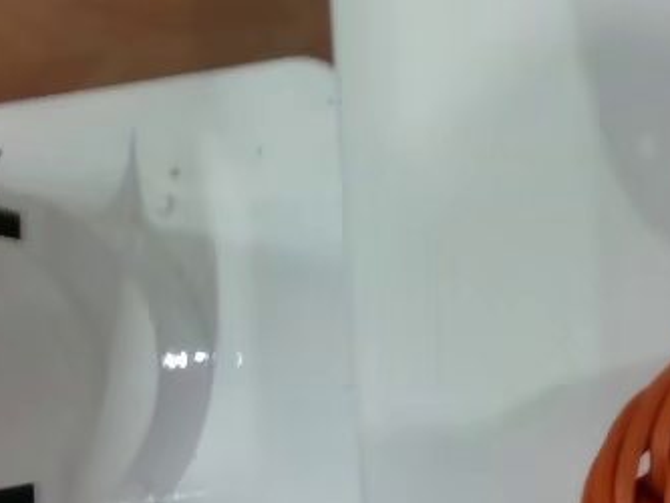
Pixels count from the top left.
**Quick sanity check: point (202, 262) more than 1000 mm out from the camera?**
no

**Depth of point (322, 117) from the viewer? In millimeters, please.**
roughly 810 mm

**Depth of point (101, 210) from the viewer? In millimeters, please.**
roughly 845 mm

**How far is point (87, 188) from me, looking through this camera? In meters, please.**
roughly 0.853 m

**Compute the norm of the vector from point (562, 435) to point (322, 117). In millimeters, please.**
roughly 563 mm

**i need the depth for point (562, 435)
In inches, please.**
roughly 10.4 in

